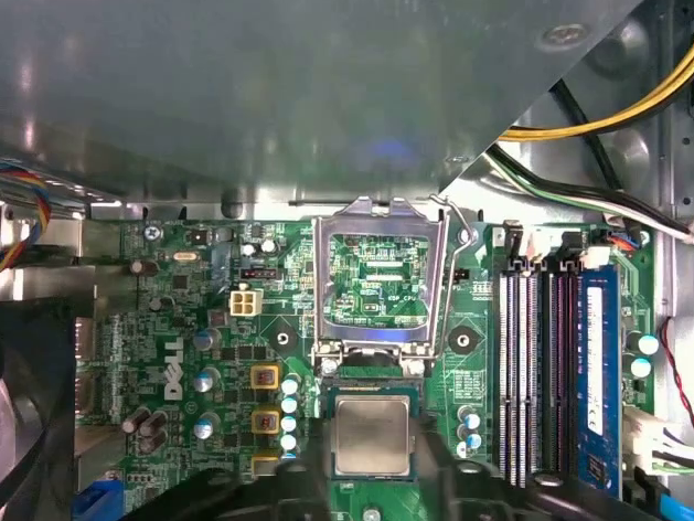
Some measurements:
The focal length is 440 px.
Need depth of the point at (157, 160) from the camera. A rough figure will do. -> 12 centimetres.
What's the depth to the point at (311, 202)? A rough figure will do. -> 19 centimetres.
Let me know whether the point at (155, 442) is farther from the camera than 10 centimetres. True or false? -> True.
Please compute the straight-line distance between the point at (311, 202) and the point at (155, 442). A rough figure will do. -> 12 centimetres.
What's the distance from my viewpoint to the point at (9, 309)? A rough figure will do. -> 11 centimetres.
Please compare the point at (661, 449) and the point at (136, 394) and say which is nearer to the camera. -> The point at (661, 449).
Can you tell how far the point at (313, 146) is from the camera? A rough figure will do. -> 11 centimetres.
